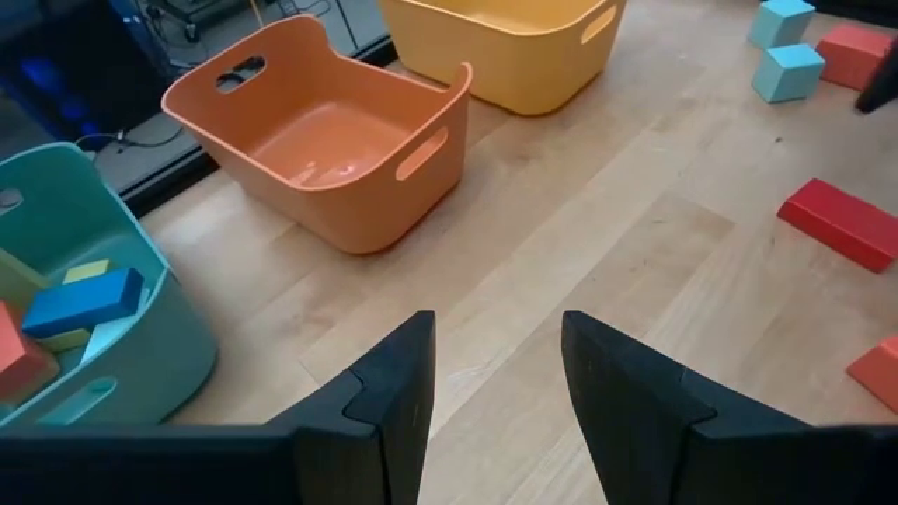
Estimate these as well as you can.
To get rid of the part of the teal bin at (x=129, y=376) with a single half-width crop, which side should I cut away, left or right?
left
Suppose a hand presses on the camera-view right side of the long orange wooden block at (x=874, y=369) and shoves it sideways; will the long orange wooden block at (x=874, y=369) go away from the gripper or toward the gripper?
toward the gripper
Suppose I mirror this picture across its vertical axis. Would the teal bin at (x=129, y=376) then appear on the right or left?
right
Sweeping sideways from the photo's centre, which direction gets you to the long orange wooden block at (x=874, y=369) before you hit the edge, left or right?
right
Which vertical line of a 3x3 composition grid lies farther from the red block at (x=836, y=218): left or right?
left
